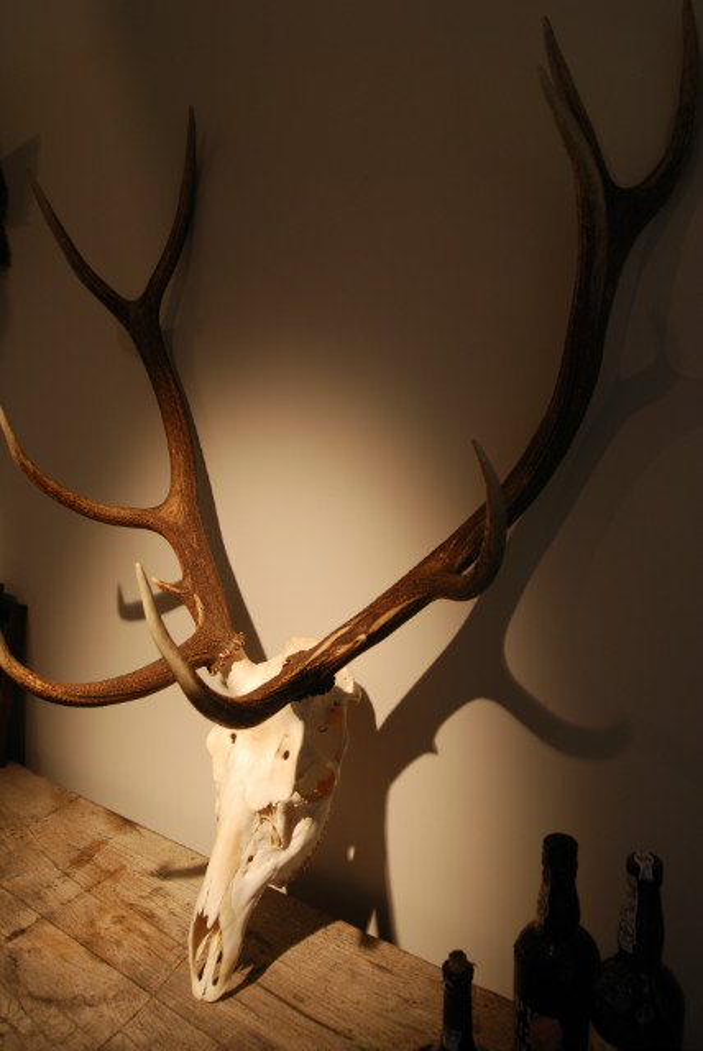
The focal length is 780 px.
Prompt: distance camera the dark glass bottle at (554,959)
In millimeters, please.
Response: I'd say 723 mm.

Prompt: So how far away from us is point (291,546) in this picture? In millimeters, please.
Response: Somewhere near 1055 mm.

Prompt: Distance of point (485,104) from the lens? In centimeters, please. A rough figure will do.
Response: It's about 86 cm away.

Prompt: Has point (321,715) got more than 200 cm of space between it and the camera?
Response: Nope.

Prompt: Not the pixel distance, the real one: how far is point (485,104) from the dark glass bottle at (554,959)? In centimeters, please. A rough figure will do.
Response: I get 88 cm.

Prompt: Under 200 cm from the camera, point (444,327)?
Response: Yep.

